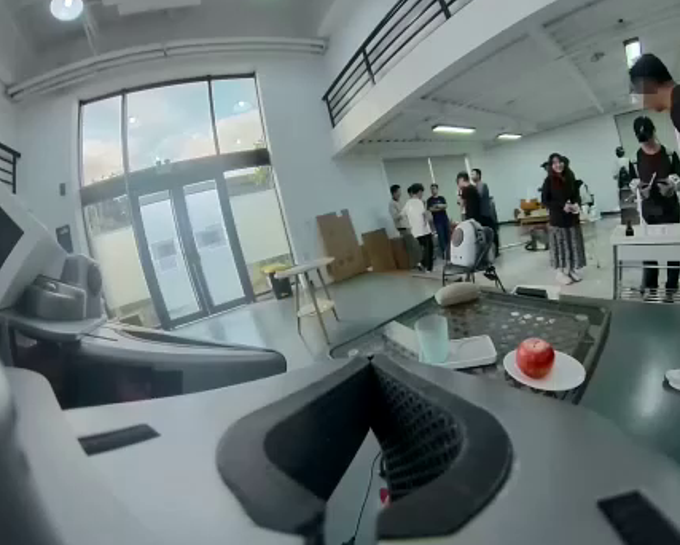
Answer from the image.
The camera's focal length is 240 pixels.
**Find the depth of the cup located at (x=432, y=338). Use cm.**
53.1 centimetres

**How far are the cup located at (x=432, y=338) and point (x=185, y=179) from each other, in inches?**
180.9 inches

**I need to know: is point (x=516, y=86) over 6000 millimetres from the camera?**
nope

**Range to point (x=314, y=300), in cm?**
222.5 centimetres

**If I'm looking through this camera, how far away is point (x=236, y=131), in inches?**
153.0 inches

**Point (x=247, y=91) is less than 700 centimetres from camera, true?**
yep

